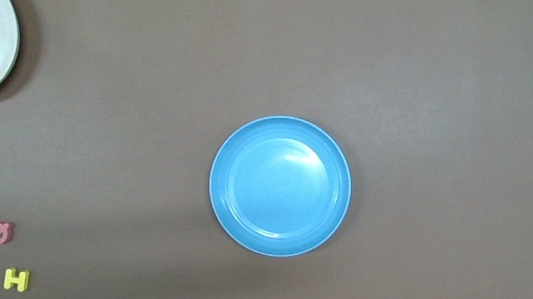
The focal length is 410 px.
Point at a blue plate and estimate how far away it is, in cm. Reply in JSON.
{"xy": [279, 180], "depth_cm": 58.2}
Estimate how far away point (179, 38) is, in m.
0.57
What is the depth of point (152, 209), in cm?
59.4
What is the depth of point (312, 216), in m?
0.59
